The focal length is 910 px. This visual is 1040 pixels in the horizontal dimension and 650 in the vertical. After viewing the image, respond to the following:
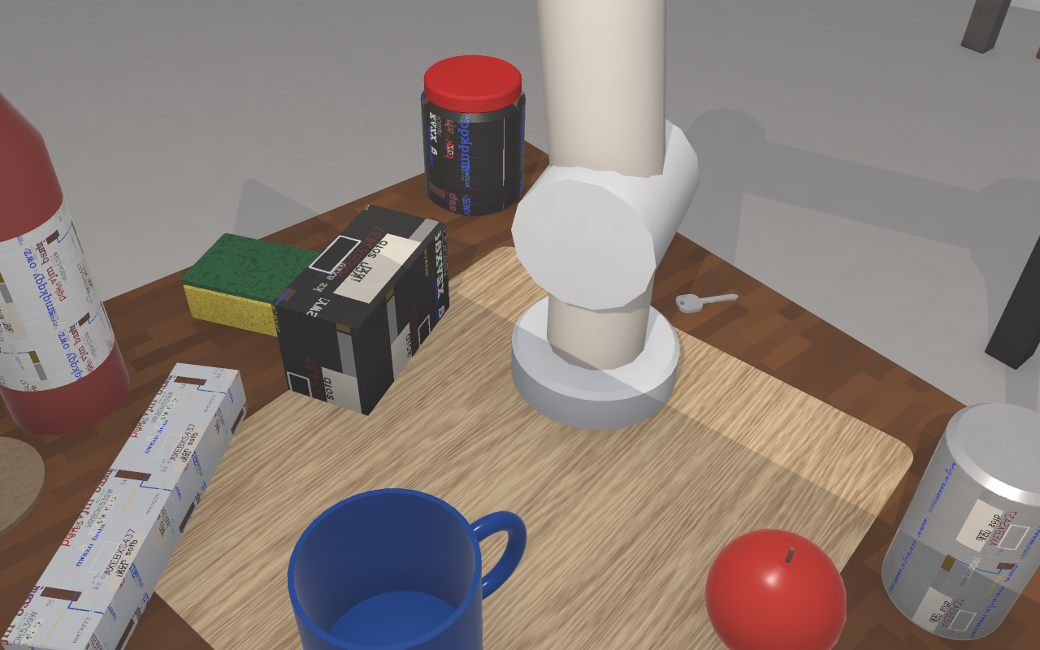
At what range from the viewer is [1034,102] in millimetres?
2516

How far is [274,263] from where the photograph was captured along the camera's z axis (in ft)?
2.208

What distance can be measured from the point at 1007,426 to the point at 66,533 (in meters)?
0.517

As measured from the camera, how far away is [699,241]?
6.508ft

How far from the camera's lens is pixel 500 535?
21.15 inches

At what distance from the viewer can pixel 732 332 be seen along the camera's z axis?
68.2cm

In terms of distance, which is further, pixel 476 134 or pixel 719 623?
pixel 476 134

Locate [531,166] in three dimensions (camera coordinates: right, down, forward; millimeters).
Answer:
(11, -150, 859)

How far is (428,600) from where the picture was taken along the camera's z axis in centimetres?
49.9

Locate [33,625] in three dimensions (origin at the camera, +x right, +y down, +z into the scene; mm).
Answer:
(-239, 148, 448)

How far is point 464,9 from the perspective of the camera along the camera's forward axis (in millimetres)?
2940

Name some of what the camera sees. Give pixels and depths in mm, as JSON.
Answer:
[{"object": "jar", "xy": [473, 134], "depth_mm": 735}, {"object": "mug", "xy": [396, 574], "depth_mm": 492}]

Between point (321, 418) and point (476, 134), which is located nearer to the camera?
point (321, 418)

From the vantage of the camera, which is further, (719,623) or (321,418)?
(321,418)

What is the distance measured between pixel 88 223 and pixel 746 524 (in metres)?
1.834

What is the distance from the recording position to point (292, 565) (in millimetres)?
415

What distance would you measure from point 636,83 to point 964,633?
1.110ft

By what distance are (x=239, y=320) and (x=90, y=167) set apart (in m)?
1.745
